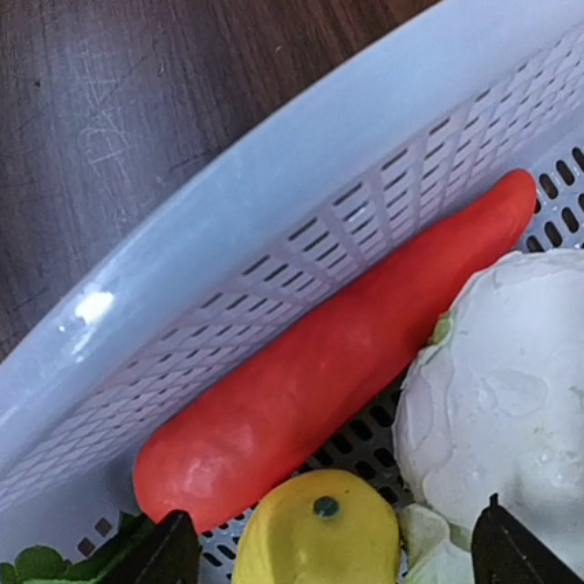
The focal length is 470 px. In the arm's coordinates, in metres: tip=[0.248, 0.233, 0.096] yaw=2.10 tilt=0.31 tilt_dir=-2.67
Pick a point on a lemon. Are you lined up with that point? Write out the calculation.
Lemon: pixel (317, 550)
Where the gripper would land: (332, 441)
Error right in the picture: about -0.005 m
Error up in the picture: about -0.018 m
Picture right, in the arm's axes = (cos(yaw), sin(yaw)) = (cos(2.10), sin(2.10)) = (-0.505, 0.863)
Picture up, in the arm's axes = (-sin(yaw), cos(yaw)) = (-0.863, -0.505)
Move = error right * picture right + error up * picture up = -0.005 * (-0.505, 0.863) + (-0.018) * (-0.863, -0.505) = (0.018, 0.005) m
Goal = tip + move = (0.248, 0.233) + (0.018, 0.005) = (0.266, 0.238) m
Length of the move = sqrt(0.018^2 + 0.005^2) = 0.019 m
Lined up (within 0.02 m)? 0.019 < 0.02, so yes
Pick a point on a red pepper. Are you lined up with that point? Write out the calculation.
Red pepper: pixel (259, 421)
Where the gripper would land: (332, 441)
Error right in the picture: about -0.022 m
Error up in the picture: about 0.010 m
Picture right, in the arm's axes = (cos(yaw), sin(yaw)) = (cos(2.10), sin(2.10)) = (-0.505, 0.863)
Picture up, in the arm's axes = (-sin(yaw), cos(yaw)) = (-0.863, -0.505)
Move = error right * picture right + error up * picture up = -0.022 * (-0.505, 0.863) + 0.010 * (-0.863, -0.505) = (0.002, -0.024) m
Goal = tip + move = (0.248, 0.233) + (0.002, -0.024) = (0.250, 0.209) m
Length of the move = sqrt(0.002^2 + (-0.024)^2) = 0.024 m
Lined up (within 0.02 m)? 0.024 >= 0.02, so no
